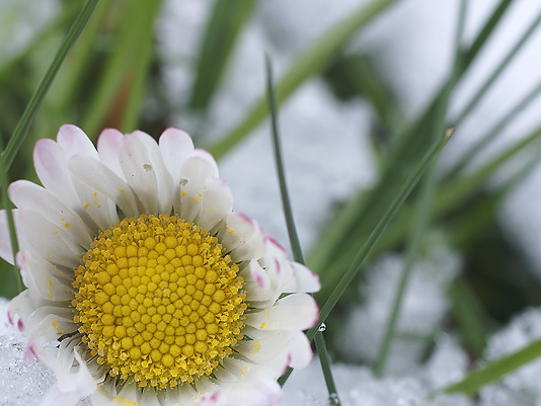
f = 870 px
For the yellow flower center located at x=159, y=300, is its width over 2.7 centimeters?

no

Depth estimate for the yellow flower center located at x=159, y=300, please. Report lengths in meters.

0.059 meters

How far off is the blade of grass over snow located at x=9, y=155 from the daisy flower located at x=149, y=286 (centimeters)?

1.3 centimeters

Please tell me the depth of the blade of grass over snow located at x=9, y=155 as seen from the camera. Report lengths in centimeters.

6.0 centimeters

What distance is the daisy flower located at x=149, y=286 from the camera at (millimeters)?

59 millimeters

